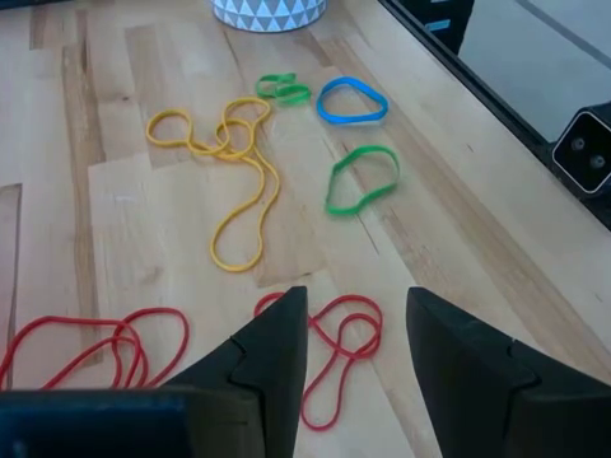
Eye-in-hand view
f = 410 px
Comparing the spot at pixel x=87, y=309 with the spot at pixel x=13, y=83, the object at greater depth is the spot at pixel x=13, y=83.
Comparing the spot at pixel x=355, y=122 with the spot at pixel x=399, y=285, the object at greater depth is the spot at pixel x=355, y=122.
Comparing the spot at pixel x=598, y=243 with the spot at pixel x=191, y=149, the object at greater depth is the spot at pixel x=191, y=149.
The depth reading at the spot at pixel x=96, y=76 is 37.6 cm.
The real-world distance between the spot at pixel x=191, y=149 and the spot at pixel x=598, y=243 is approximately 29.1 cm.
